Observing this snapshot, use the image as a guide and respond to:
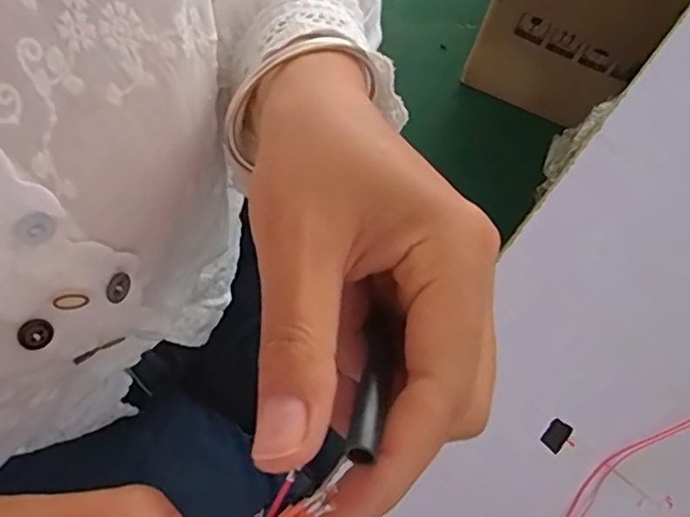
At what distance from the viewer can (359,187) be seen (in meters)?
0.181

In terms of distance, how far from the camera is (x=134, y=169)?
22.0cm

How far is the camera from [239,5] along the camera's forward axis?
26.4 centimetres

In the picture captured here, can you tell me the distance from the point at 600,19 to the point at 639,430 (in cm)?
83.5

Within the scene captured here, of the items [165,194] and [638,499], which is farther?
[638,499]

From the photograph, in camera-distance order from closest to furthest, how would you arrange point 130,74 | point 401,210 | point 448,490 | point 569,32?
1. point 401,210
2. point 130,74
3. point 448,490
4. point 569,32

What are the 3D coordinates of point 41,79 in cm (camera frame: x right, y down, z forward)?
(-9.4, -5.5, 18.9)

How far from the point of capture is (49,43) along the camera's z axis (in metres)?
0.186

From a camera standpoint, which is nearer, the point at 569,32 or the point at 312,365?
the point at 312,365

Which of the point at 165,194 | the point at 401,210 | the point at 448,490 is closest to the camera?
the point at 401,210

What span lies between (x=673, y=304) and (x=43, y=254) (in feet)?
1.241

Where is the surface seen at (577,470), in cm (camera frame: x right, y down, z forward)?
(12.8, 11.7, 33.5)

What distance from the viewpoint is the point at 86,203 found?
0.709ft

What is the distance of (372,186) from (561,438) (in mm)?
234

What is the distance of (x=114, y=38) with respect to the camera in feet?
0.640

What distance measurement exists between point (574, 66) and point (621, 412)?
949 mm

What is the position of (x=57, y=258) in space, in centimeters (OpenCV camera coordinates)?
(-10.3, 0.0, 21.7)

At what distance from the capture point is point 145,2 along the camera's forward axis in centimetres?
19.7

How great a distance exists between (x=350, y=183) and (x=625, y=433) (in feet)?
0.850

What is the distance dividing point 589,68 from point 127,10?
1102 millimetres

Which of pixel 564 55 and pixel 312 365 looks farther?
pixel 564 55

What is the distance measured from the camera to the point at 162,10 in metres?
0.203

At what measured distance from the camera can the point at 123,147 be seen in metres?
0.213
